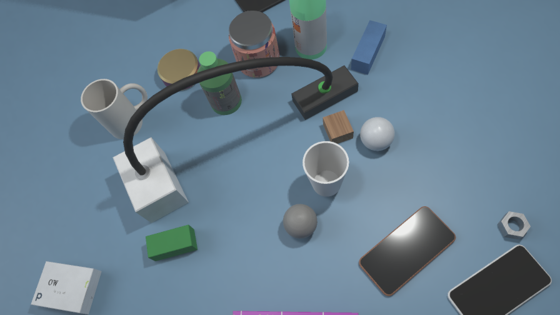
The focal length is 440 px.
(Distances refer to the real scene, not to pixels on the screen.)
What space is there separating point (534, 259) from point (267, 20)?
0.611 m

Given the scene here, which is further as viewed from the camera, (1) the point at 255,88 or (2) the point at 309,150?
(1) the point at 255,88

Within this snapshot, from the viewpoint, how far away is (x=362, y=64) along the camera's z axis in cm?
85.7

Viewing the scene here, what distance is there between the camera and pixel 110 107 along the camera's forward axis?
2.577 feet

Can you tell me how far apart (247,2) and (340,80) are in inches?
11.90

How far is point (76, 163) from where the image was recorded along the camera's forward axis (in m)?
0.874

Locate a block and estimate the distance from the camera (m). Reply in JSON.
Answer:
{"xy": [171, 243], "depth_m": 0.751}

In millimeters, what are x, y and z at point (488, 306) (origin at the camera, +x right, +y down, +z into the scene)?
(322, 230, 682)

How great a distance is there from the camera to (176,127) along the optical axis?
881mm

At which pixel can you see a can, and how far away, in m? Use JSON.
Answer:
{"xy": [177, 66], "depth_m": 0.896}

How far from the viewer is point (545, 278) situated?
2.258 ft

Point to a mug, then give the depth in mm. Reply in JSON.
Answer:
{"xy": [117, 110], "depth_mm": 802}

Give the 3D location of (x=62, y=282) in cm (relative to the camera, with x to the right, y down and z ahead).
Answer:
(-37.0, 21.2, 75.1)

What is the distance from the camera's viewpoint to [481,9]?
2.985ft

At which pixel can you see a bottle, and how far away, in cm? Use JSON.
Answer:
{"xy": [219, 87], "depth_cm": 78.9}

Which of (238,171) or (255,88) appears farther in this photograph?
(255,88)

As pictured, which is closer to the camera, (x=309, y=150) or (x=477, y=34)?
(x=309, y=150)

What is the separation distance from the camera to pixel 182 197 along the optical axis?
78.3cm

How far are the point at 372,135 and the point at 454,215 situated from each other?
192mm

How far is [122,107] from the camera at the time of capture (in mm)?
813

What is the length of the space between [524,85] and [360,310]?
52.0 cm
